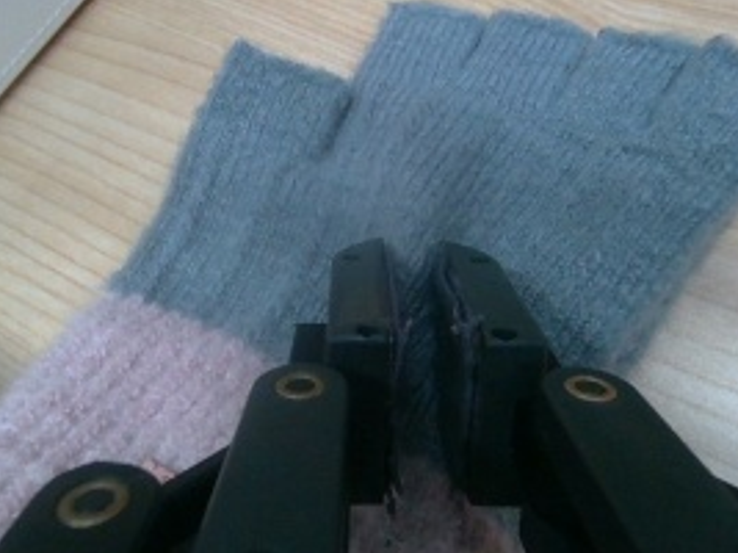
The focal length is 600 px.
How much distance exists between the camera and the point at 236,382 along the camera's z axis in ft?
0.364

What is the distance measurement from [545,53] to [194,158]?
0.086 meters

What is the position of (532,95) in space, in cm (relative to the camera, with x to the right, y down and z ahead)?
(3.7, -4.1, 13.5)

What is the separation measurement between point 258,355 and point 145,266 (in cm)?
3.9

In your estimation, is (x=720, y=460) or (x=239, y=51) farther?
(x=239, y=51)

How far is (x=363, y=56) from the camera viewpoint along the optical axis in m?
0.156

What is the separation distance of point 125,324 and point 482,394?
0.081 metres

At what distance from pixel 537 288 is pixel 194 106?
103mm

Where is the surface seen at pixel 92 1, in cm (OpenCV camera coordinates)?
(-8.4, -8.3, 17.7)

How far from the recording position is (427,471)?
0.096 metres

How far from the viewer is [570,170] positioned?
0.123m

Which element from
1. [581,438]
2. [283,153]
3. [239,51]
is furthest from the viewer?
[239,51]

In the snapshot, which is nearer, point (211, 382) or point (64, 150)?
point (211, 382)

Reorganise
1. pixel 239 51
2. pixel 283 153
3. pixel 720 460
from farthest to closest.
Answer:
pixel 239 51 → pixel 283 153 → pixel 720 460

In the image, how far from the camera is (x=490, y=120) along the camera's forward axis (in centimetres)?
13.3

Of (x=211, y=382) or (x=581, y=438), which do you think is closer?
(x=581, y=438)

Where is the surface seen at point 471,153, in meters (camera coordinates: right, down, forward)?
(0.022, -0.026, 0.129)

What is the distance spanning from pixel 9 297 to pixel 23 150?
0.043 meters

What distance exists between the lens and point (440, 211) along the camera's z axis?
0.404 feet

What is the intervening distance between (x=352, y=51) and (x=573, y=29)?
5.7cm

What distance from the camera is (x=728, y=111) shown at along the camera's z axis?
11.8cm

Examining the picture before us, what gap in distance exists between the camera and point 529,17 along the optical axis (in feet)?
0.477

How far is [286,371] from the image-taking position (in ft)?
0.243
